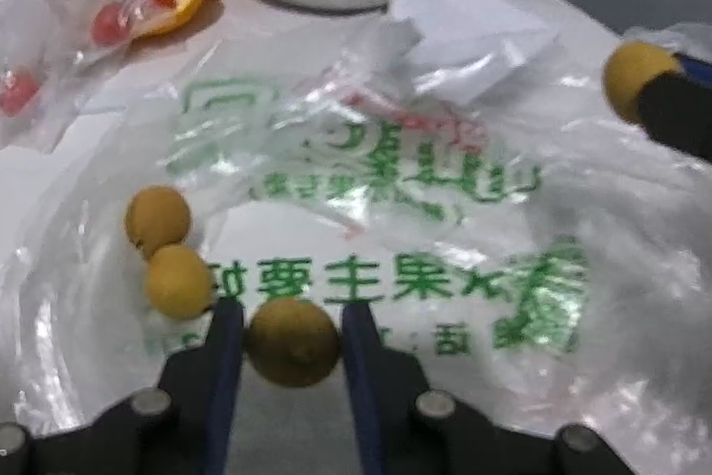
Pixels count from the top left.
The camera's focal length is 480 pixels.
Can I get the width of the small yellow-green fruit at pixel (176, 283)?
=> 0.024 meters.
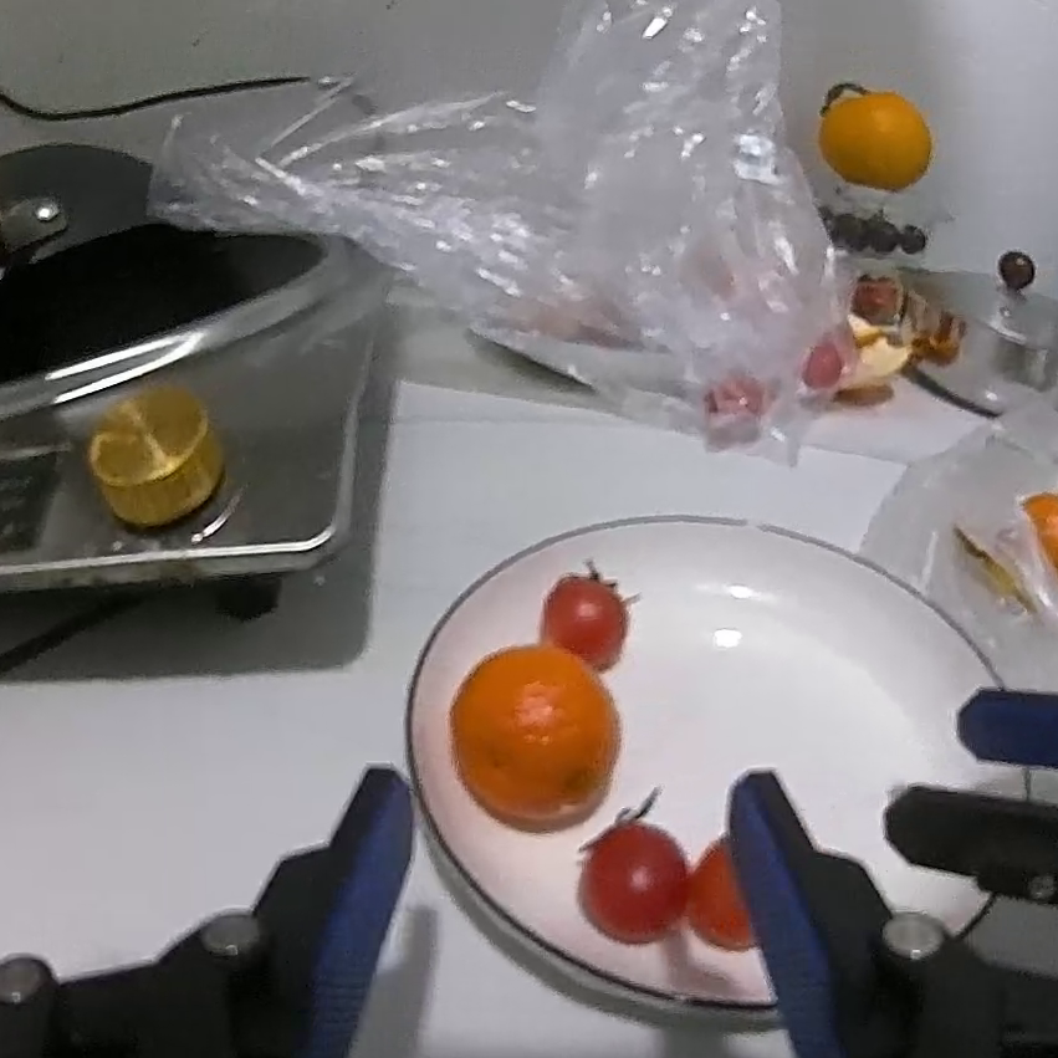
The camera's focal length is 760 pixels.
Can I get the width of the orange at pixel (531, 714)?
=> 0.041 meters.
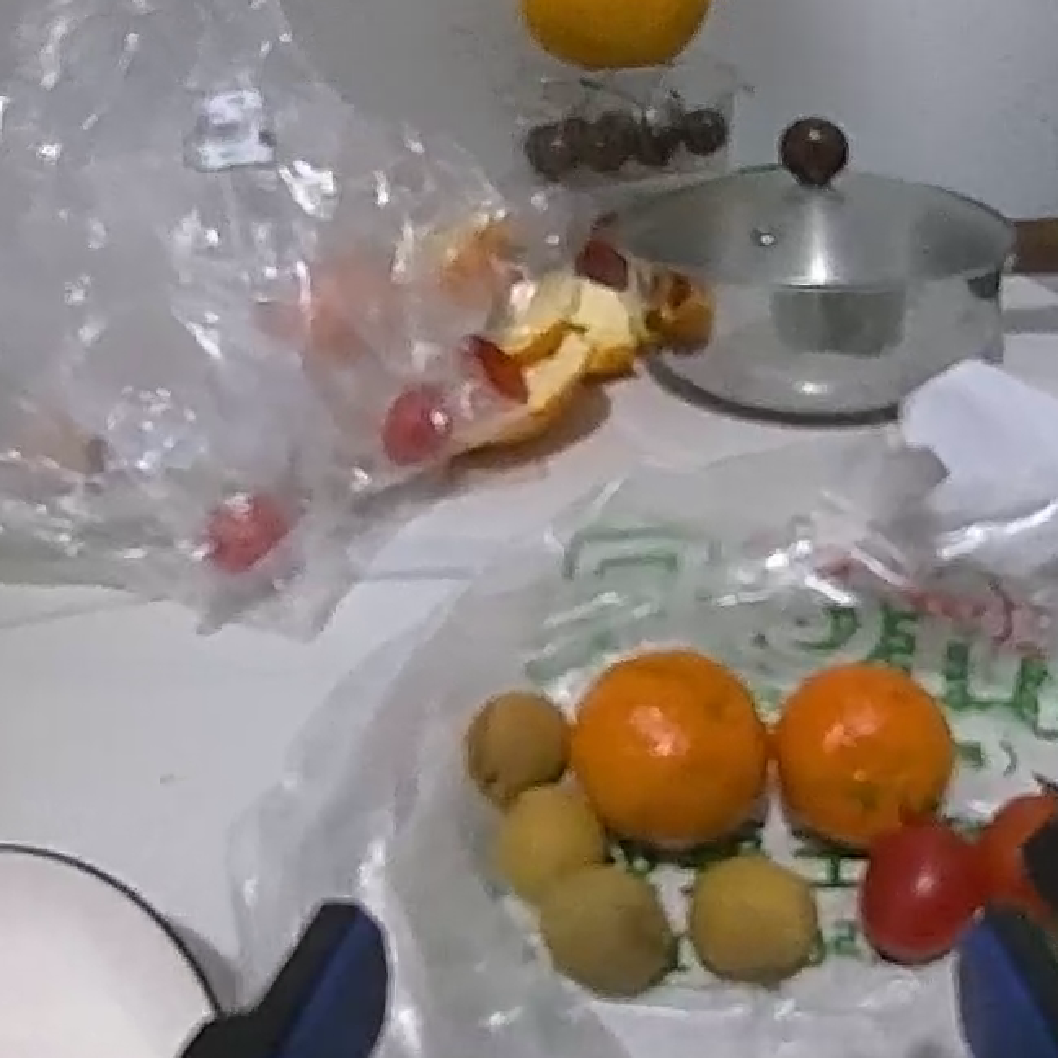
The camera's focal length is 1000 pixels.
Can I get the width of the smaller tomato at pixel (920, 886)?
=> 0.026 meters.
